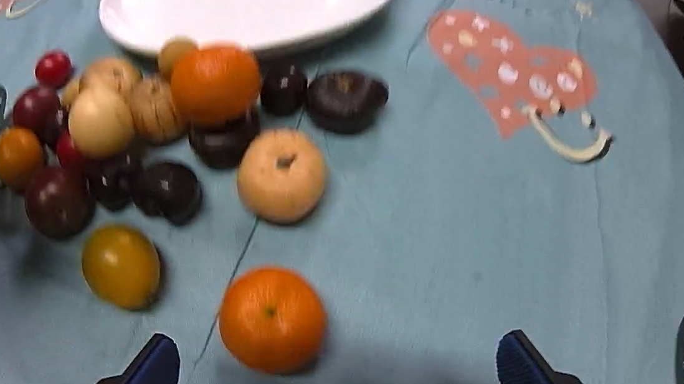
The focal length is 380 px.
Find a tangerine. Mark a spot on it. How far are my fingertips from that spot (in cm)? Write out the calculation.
Where the fingertips would meet: pixel (343, 332), depth ≈ 12.9 cm
Tangerine: pixel (273, 318), depth ≈ 13.7 cm
Forward = object depth - fingertip depth = 13.7 - 12.9 = 0.8 cm
Right of the fingertips ≈ -2.6 cm
Down from the fingertips ≈ -0.3 cm
Straight-line distance = √(forward² + right² + down²) = √(0.8² + (-2.6)² + (-0.3)²) = 2.7 cm
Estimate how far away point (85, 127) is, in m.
0.158
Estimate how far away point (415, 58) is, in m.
0.252
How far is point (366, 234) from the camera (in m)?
0.192
